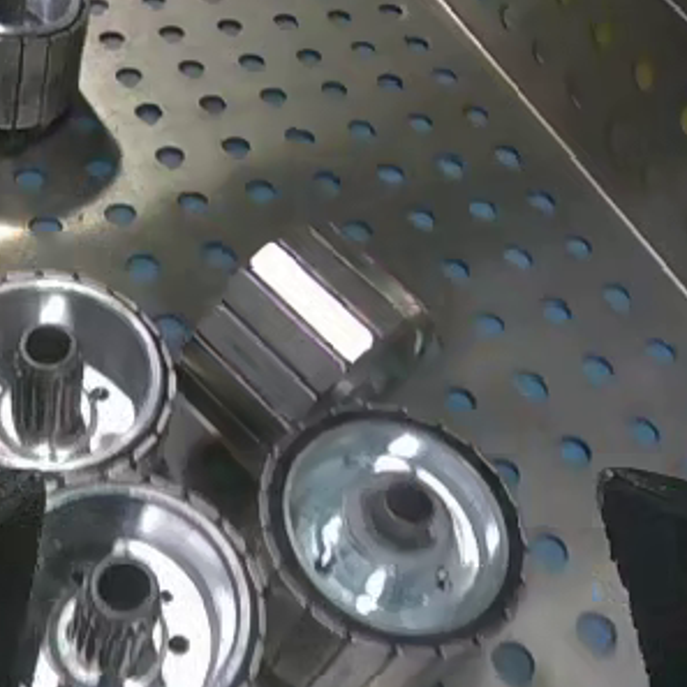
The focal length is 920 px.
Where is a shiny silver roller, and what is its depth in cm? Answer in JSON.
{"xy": [389, 530], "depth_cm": 12.5}
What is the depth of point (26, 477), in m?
0.102
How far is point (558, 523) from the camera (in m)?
0.162
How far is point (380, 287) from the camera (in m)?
0.151
